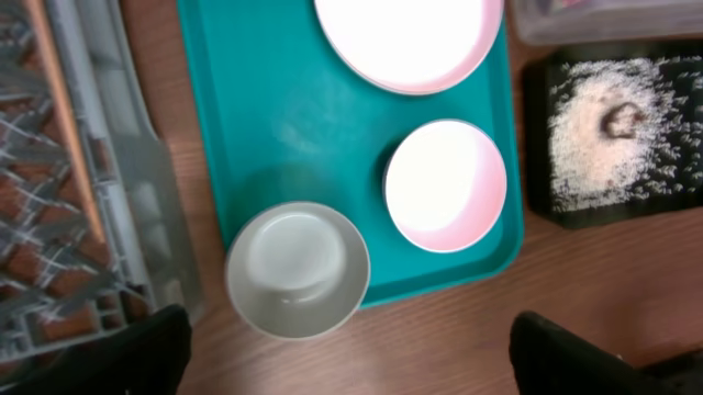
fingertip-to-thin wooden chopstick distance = 296 mm
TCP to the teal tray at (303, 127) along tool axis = 261 mm
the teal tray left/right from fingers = Left by 46 mm
